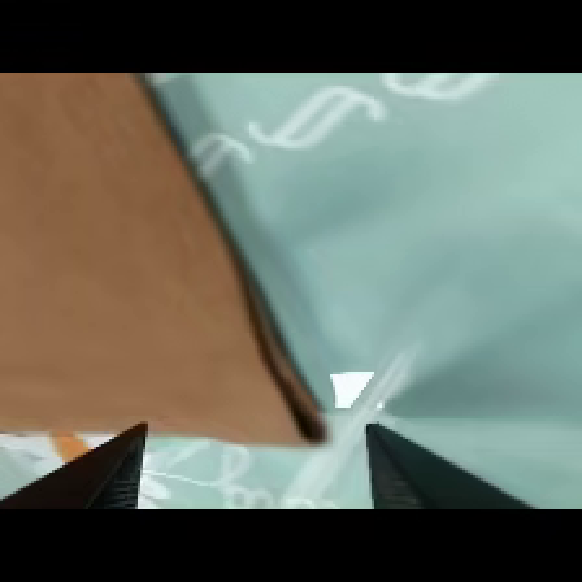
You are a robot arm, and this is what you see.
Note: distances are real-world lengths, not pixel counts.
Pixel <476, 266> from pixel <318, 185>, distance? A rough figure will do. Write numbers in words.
Four centimetres.
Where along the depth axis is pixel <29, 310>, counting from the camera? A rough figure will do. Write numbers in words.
Twenty-five centimetres.
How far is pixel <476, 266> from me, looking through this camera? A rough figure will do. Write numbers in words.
Thirteen centimetres.
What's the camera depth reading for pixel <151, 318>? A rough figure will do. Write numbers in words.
Twenty-one centimetres.
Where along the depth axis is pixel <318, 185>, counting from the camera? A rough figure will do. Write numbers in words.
Fourteen centimetres.
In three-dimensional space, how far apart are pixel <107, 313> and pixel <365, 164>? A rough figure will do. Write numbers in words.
Twelve centimetres.
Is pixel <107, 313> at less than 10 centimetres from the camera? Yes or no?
No.
